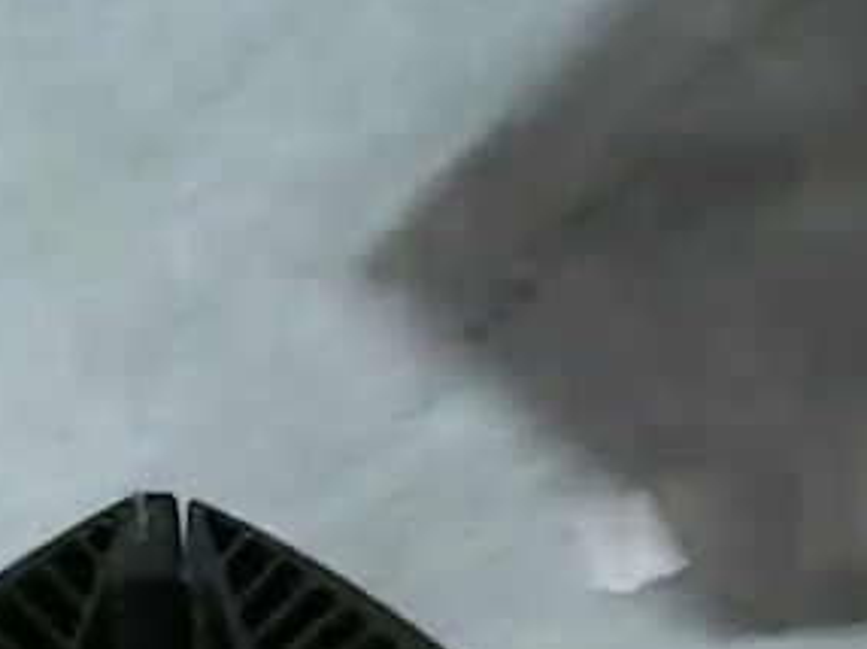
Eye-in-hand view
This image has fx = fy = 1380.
Wider than 0.04 metres? I mean the small white tag. Answer yes or no.
=> no
Estimate the distance between the camera and the small white tag. A rough figure will do.
=> ~0.24 metres
